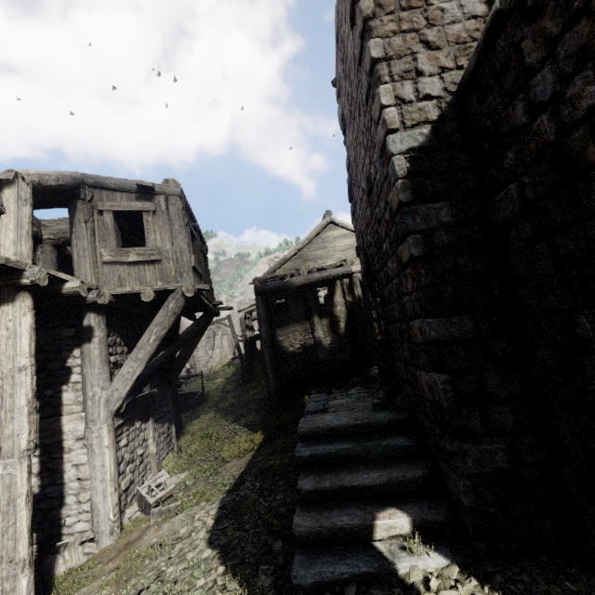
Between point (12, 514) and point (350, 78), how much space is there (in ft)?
33.1

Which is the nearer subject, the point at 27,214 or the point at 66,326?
the point at 27,214

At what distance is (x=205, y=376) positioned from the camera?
2719 cm

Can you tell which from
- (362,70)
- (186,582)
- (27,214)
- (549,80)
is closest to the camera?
(549,80)

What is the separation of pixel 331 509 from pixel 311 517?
0.34 m

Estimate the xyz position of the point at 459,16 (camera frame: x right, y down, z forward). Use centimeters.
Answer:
(259, -449, 475)

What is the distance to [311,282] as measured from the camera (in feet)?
45.2

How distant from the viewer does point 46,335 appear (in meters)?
6.68

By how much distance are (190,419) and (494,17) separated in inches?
696

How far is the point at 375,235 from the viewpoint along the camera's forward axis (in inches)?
275

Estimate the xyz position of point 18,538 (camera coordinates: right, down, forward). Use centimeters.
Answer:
(-389, 336, 414)

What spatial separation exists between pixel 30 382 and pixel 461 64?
8.37 m

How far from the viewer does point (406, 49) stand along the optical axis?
4.78 m

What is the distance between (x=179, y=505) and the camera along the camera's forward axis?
267 inches

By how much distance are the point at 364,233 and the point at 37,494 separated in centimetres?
953

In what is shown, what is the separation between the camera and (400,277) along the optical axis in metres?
5.31

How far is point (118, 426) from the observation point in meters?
7.12

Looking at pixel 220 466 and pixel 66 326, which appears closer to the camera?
pixel 66 326

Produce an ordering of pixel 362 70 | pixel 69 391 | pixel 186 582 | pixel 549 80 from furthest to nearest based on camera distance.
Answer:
pixel 69 391
pixel 362 70
pixel 186 582
pixel 549 80

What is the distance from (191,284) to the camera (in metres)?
7.37

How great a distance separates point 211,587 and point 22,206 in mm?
6751

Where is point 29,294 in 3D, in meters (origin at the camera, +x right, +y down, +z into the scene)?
(-4.42, -0.05, 4.90)

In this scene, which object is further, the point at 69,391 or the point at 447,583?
the point at 69,391
